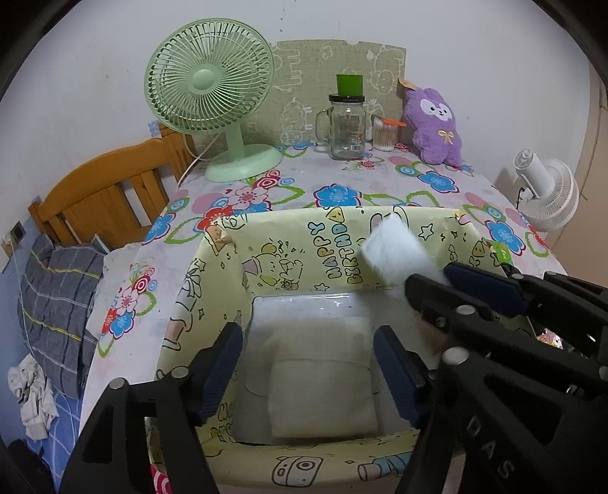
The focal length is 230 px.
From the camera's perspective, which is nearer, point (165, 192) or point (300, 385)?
point (300, 385)

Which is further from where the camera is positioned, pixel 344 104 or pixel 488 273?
pixel 344 104

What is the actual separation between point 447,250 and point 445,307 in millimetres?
104

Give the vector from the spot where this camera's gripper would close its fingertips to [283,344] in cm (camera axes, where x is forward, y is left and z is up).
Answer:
(2.9, 1.6, -2.2)

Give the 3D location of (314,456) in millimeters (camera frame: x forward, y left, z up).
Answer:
(70, -3, -76)

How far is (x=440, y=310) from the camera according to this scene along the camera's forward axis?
0.084 metres

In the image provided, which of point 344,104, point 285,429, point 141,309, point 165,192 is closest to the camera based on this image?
point 285,429

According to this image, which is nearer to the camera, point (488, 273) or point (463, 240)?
point (488, 273)

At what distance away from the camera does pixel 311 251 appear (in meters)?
0.174

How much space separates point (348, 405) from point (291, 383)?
41 mm

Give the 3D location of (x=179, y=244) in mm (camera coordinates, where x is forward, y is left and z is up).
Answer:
(303, 183, 31)

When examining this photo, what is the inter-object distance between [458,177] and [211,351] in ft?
1.777

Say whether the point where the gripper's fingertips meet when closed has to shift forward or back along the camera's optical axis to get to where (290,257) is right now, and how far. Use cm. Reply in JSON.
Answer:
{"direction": "forward", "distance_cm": 4.8}

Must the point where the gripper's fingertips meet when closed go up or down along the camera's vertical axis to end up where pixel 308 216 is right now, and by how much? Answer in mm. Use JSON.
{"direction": "up", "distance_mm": 68}

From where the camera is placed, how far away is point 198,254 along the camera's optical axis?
0.446 feet

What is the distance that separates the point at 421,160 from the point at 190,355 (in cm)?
56.4

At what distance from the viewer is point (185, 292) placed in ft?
0.382

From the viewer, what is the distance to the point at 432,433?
0.131 feet

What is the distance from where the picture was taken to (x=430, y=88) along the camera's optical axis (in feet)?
1.374

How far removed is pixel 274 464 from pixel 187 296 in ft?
0.310

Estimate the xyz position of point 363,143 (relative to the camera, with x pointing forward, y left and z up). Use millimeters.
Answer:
(432, -120, 256)

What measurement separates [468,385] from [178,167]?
681 millimetres

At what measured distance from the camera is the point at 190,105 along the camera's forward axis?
27.0cm

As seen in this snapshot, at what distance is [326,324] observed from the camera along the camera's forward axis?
17.3cm

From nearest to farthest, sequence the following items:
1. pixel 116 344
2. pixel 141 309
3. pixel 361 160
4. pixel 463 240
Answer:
1. pixel 463 240
2. pixel 116 344
3. pixel 141 309
4. pixel 361 160

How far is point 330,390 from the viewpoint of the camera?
5.42 inches

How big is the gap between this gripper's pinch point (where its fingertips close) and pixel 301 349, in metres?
0.035
